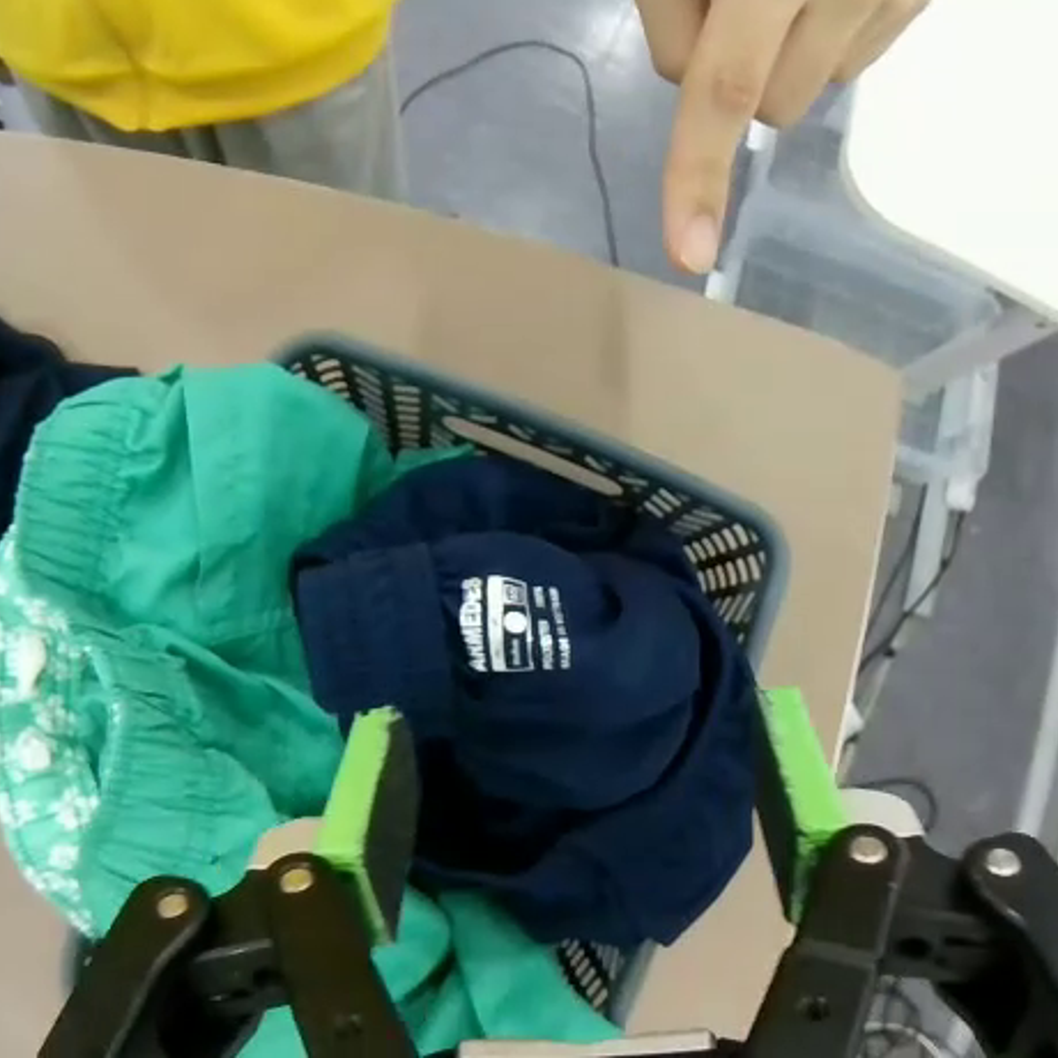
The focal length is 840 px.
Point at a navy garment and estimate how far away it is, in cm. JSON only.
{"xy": [537, 622], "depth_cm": 20.4}
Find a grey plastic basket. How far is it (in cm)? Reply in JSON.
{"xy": [419, 408], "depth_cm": 34.4}
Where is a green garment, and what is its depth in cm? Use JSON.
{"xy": [157, 734], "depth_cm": 21.2}
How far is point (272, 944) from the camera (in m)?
0.09
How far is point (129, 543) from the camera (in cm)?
26.7
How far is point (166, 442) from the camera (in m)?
0.27
